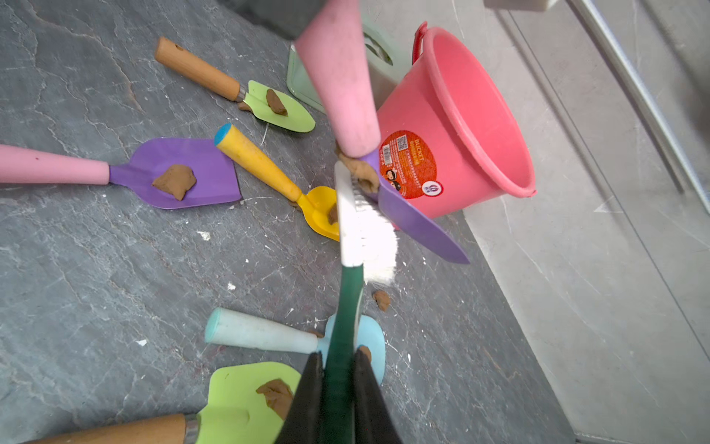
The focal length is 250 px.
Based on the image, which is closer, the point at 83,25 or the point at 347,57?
the point at 347,57

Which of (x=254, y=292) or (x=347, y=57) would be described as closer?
(x=347, y=57)

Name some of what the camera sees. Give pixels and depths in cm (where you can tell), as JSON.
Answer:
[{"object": "brush", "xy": [364, 230], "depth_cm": 11.9}, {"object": "coral-pink bucket", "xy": [462, 115]}, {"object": "sage-green box", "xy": [299, 81], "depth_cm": 36.1}]

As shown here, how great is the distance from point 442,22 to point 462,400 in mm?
662

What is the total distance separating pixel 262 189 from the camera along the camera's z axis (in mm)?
287

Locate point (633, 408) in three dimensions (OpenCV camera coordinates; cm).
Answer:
(55.9, 33.2, 47.6)

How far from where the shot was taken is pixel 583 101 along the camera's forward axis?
1.376 ft

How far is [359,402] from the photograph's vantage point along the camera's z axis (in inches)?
2.73

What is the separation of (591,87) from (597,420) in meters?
0.62

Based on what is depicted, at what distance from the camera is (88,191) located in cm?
19.6

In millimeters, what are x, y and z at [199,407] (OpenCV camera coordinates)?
(-110, 133, 192)

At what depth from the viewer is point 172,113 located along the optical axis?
10.10 inches

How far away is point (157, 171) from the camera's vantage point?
0.22 m

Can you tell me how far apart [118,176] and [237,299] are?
5.34 inches

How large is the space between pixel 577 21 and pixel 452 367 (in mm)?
551

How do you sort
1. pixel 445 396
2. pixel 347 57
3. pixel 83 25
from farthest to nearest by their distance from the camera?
pixel 445 396
pixel 83 25
pixel 347 57

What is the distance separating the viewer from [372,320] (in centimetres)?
30.5

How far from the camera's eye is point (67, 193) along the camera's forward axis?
0.618ft
